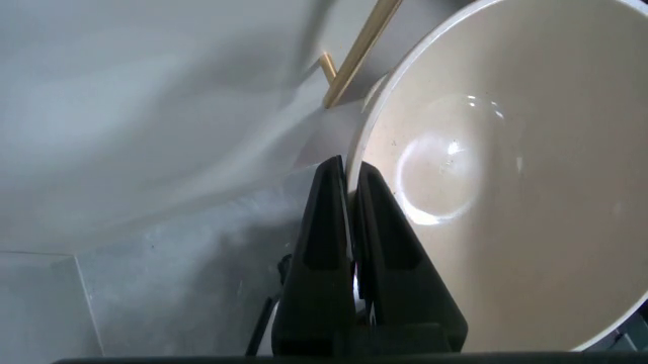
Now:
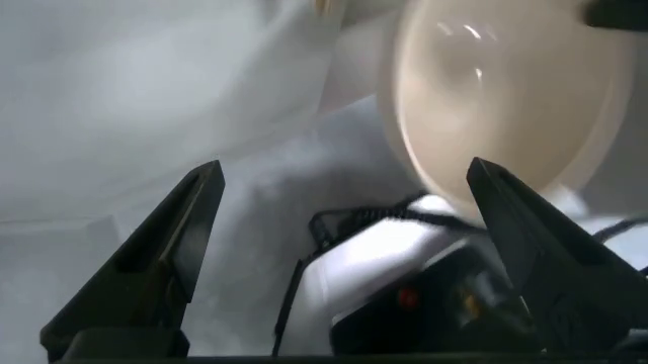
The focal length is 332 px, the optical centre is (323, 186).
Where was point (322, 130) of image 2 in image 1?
[287, 185]
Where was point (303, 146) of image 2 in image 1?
[269, 198]
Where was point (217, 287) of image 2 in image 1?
[176, 332]
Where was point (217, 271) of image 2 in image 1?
[178, 315]
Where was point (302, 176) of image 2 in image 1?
[267, 225]
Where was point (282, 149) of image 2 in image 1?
[251, 199]
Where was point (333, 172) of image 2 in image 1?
[295, 222]
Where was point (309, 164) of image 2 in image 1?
[274, 214]
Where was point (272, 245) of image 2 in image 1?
[235, 289]
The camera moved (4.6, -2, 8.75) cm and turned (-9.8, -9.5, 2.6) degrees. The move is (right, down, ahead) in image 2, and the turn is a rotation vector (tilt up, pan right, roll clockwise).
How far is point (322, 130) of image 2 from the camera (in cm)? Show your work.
Same point in image 1: (287, 185)
Lens distortion: small
Without the rotation = (287, 185) rotated by (9.8, 9.5, -2.6) degrees = (341, 128)
Disparity in x = 341 - 322 = 19 px
Pixels from centre = 341 - 323 = 18 px
Depth = (focal length × move right - pixels from centre × move ahead) / disparity = (332 × 4.6 - 18 × 8.75) / 19 = (1527.2 - 157.5) / 19 = 1369.7 / 19 = 72.1 cm
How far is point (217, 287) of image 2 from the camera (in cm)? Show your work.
Same point in image 1: (176, 332)
Lens distortion: small
Without the rotation = (176, 332) rotated by (9.8, 9.5, -2.6) degrees = (249, 267)
Disparity in x = 249 - 217 = 32 px
Pixels from centre = 249 - 323 = -74 px
Depth = (focal length × move right - pixels from centre × move ahead) / disparity = (332 × 4.6 - (-74) × 8.75) / 32 = (1527.2 - (-647.5)) / 32 = 2174.7 / 32 = 68.0 cm
